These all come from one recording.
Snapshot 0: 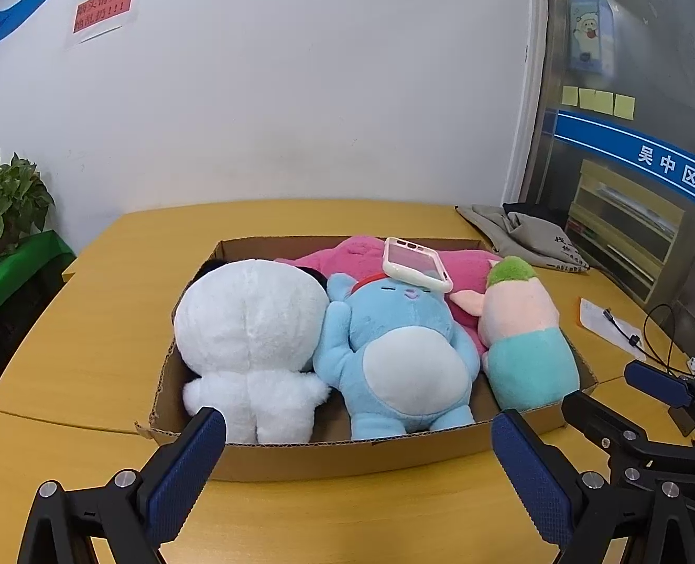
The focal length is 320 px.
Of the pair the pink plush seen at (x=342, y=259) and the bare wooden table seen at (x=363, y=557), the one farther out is the pink plush.
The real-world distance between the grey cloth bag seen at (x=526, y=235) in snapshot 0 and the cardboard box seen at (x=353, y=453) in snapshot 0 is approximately 0.71 m.
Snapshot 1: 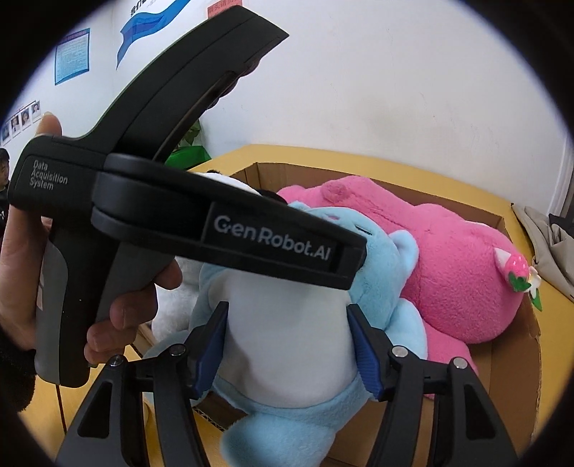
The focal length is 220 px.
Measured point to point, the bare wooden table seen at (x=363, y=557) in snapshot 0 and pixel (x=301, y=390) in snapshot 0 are 0.16 m apart.
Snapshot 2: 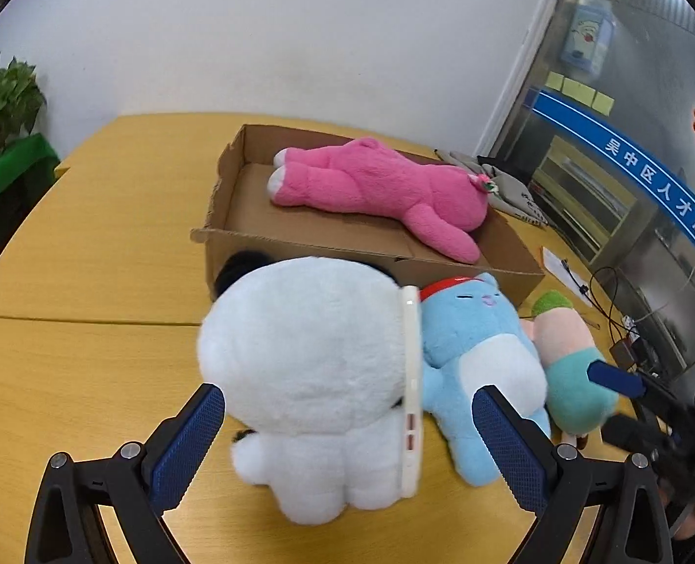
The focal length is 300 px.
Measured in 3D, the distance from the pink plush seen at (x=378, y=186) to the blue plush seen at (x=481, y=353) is 0.27 m.
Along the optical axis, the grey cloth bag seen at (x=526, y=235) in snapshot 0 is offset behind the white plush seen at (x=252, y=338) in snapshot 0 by 0.46 m.
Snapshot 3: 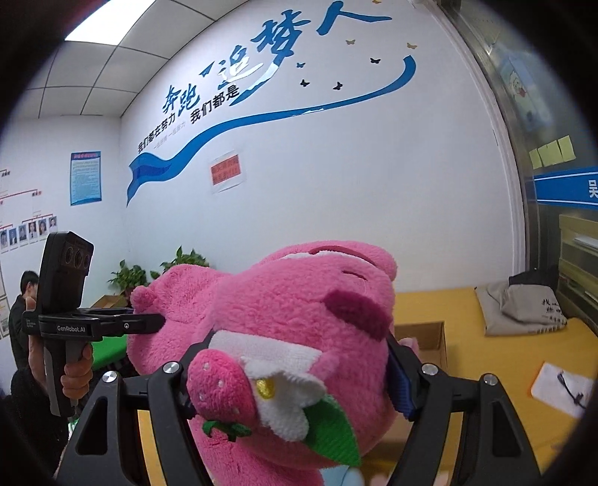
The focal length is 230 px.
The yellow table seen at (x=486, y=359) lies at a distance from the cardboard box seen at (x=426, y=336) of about 0.18 m.
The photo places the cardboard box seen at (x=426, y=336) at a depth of 0.49 m.
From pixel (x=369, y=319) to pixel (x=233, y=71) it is 1.57 m.
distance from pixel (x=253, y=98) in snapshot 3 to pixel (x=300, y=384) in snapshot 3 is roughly 1.35 m
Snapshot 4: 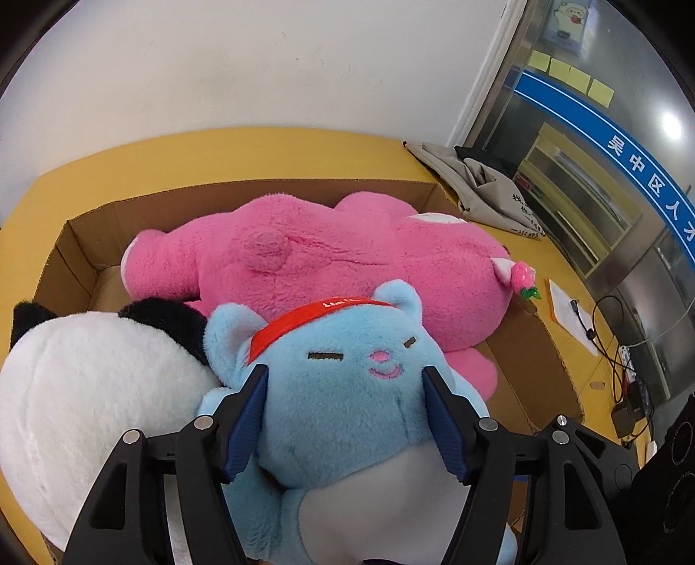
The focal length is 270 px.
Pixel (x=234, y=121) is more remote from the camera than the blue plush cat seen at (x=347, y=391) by 0.40 m.
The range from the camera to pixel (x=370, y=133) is 0.65 m.
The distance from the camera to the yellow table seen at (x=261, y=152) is 0.43 m.
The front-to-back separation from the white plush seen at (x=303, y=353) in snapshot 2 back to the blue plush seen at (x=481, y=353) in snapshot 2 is 0.07 m.
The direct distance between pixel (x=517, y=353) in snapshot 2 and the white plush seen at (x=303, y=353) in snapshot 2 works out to 0.18 m.
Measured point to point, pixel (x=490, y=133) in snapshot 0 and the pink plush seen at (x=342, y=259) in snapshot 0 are 0.85 m apart.
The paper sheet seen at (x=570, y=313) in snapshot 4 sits 0.38 m from the camera.
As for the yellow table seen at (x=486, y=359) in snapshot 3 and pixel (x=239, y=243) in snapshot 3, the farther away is pixel (x=239, y=243) in snapshot 3.
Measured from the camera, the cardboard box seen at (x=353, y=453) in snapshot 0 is 0.22 m away.
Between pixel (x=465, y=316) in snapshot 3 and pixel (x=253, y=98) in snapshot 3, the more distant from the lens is pixel (x=253, y=98) in snapshot 3.
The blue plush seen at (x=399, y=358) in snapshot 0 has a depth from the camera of 0.27 m.
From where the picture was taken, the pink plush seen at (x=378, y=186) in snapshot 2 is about 0.40 m away.
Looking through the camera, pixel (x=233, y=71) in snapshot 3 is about 1.03 m away.
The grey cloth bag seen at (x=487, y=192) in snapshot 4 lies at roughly 0.48 m from the camera.
